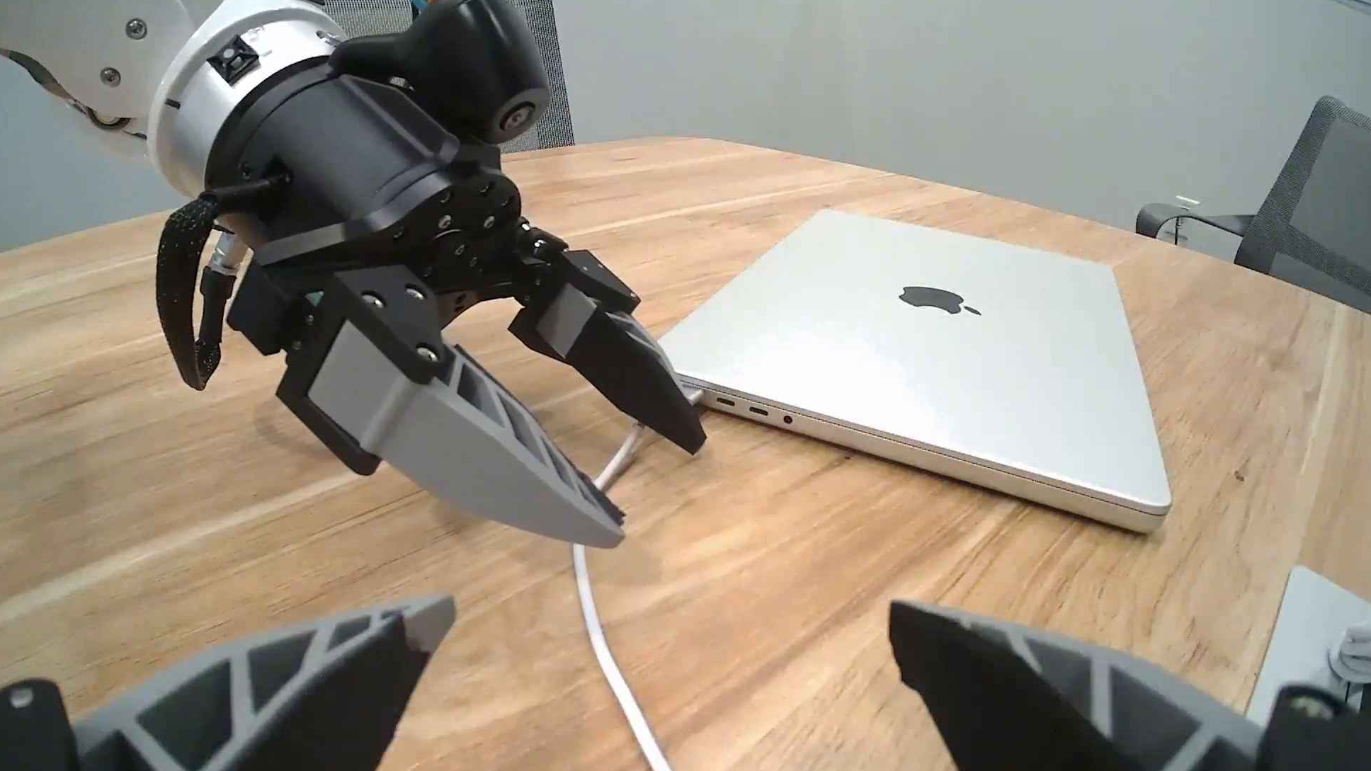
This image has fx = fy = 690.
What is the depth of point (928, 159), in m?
2.435
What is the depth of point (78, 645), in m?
0.177
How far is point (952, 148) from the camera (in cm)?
236.6
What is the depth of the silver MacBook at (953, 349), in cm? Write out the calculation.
Actual span ≈ 21.7 cm
Endpoints: (727, 284), (1149, 406)
Span in pixels = √((1149 - 727)² + (406 - 284)²) = 439 px
Depth = focal length × actual span / span in pixels = 690 × 21.7 / 439 = 34.1 cm
